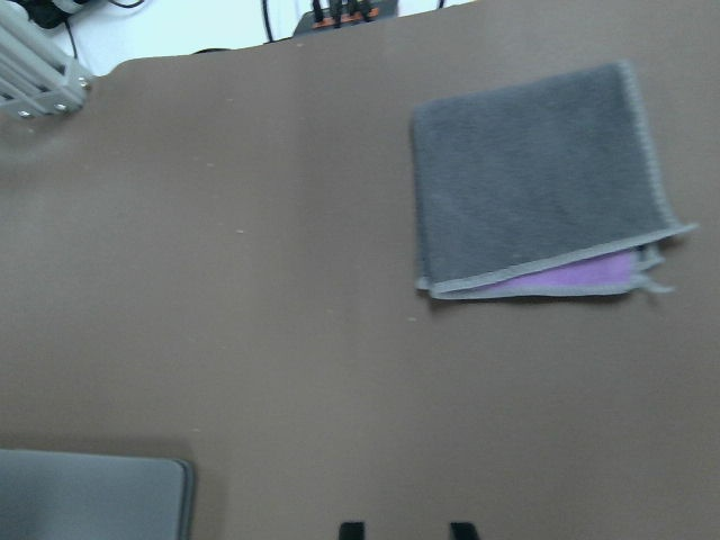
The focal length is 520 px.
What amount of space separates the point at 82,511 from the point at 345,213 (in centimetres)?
23.4

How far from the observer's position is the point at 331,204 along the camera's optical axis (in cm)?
32.6

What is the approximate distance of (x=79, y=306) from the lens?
1.161 feet

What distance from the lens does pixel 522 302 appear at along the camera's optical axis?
28.0cm

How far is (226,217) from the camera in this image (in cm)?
34.3

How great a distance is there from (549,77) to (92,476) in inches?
14.20

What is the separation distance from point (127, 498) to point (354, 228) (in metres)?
0.204

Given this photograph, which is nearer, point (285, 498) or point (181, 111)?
point (285, 498)

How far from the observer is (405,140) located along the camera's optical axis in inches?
12.77

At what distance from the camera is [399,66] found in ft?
1.113

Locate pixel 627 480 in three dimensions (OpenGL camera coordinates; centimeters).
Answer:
(12.6, -10.1, -24.6)

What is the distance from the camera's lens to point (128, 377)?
329 mm

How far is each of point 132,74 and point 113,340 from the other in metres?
0.203

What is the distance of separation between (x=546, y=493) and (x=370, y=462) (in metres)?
0.089

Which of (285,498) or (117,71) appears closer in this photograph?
(285,498)

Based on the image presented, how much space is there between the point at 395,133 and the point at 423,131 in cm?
2.4

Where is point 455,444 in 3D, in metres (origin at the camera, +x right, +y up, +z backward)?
(0.049, -0.092, -0.270)

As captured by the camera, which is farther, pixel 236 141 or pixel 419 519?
pixel 236 141

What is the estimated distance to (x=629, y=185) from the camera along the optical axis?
273 millimetres

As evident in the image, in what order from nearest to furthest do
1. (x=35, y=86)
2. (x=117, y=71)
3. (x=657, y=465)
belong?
1. (x=657, y=465)
2. (x=35, y=86)
3. (x=117, y=71)

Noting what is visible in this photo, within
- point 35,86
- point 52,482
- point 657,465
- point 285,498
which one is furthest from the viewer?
point 35,86

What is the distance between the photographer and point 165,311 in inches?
13.20

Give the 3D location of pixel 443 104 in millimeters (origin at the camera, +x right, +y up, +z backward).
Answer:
(49, 98, -310)
